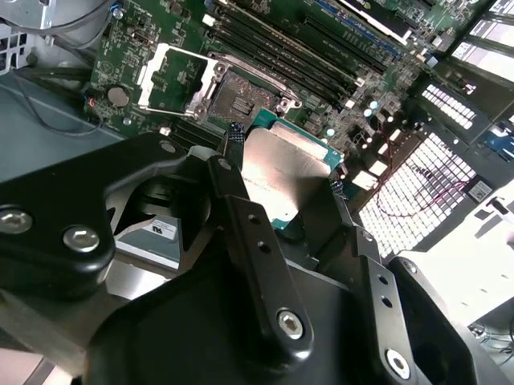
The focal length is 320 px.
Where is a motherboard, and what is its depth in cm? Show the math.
Location: (188, 68)
Endpoints: (92, 75), (418, 75)
Size in pixels = 418 - 92 = 326 px
True size ≈ 31.6 cm
Distance = focal length · true size / size in pixels = 320 · 31.6 / 326 = 31.0 cm
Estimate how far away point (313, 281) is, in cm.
8.7
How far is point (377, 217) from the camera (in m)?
0.318
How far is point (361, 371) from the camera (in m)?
0.066
